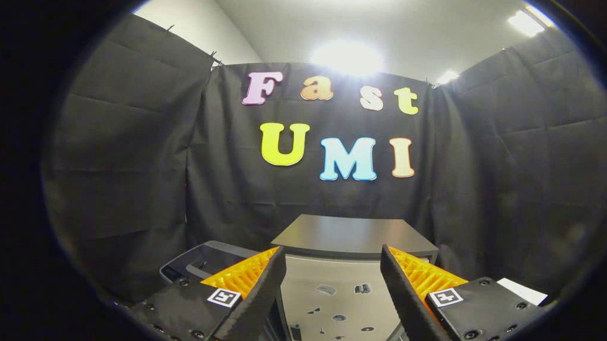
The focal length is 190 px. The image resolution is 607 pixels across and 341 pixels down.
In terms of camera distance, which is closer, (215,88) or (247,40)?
(215,88)

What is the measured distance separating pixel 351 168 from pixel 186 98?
1.174 metres

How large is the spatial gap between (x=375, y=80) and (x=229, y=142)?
1085 mm

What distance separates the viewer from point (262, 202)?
1.127 m

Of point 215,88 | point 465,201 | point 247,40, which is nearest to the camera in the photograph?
point 465,201

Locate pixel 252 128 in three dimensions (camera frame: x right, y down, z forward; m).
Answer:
(-0.332, -0.302, 1.180)

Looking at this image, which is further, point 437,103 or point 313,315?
point 437,103

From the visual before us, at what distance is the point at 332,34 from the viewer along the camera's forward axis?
154.0cm

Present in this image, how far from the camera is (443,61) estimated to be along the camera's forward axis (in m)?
1.378

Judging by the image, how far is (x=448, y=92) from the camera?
100.8cm

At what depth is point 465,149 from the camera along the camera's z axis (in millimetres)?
846

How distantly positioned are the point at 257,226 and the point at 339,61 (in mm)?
1502

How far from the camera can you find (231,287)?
3.25 inches

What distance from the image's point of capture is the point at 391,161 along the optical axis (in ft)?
3.520

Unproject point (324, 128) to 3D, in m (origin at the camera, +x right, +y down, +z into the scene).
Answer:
(0.123, -0.296, 1.161)

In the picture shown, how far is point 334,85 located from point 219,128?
0.813 meters

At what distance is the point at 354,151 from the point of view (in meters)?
1.113

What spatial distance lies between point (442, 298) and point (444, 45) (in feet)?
7.558

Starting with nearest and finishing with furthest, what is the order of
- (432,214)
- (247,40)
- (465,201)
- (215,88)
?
(465,201)
(432,214)
(215,88)
(247,40)

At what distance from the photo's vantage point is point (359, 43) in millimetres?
1571

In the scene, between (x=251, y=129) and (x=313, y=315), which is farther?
(x=251, y=129)

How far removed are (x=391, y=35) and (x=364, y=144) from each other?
1.477 m

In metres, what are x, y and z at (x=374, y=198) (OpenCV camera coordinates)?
(0.409, 0.192, 1.066)
